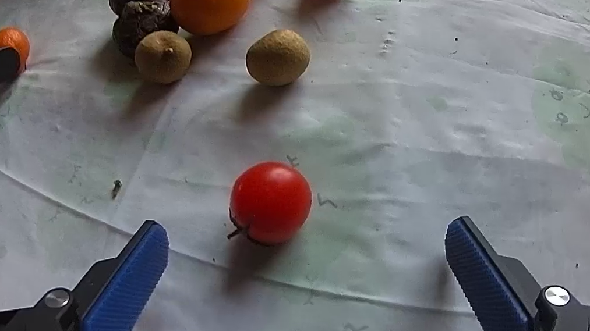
The physical width of the tomato at x=272, y=198 comes out to 2.6 cm.
The scene depth at the tomato at x=272, y=198 is 10.9 cm.
